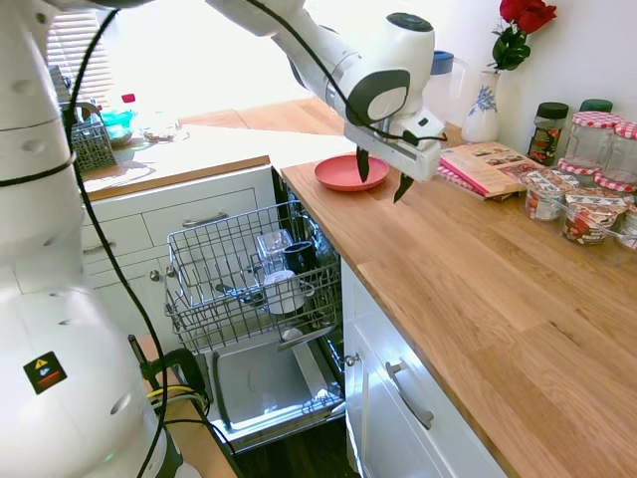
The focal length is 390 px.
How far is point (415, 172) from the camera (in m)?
0.676
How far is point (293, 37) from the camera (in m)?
0.527
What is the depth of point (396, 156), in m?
0.687
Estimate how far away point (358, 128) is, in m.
0.719
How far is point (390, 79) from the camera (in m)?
0.518
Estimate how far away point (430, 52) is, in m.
0.543
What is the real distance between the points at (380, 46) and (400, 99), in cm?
7.5
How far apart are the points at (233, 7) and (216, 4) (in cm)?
1.7
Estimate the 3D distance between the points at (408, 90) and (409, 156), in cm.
14.0
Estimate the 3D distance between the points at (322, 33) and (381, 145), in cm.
21.9
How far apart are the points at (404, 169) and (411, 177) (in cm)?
2.2
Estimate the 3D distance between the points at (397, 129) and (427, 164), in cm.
7.7
